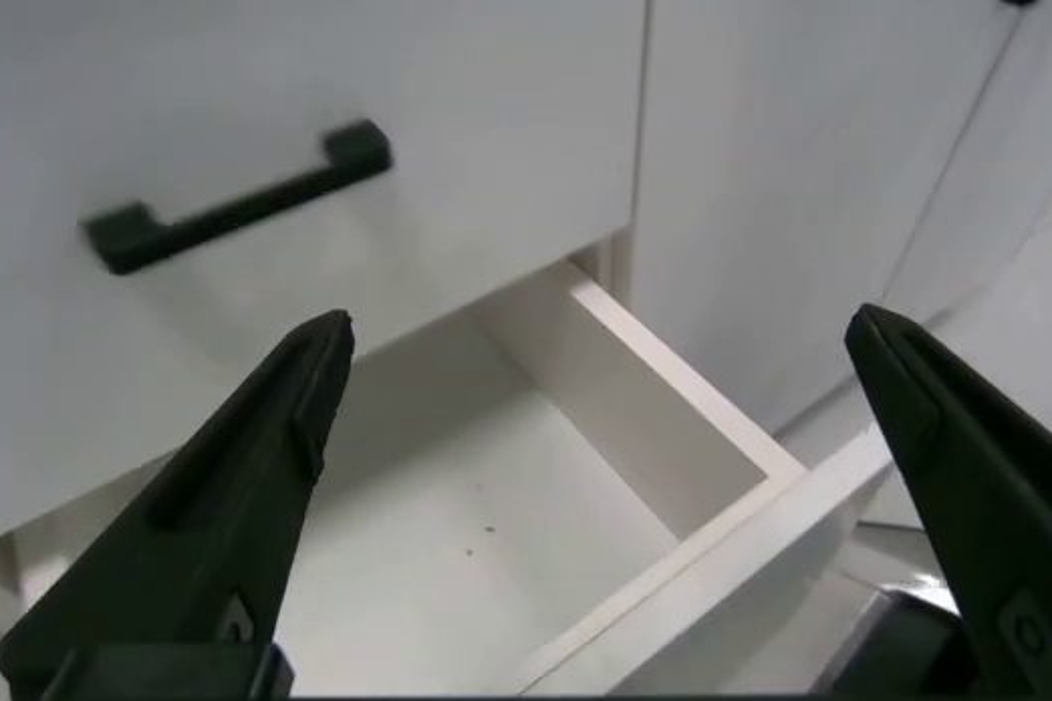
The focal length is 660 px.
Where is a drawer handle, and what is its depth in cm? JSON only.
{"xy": [132, 240], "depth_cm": 20.9}
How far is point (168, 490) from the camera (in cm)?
8.4
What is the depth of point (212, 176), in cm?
22.7
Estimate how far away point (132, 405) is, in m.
0.258
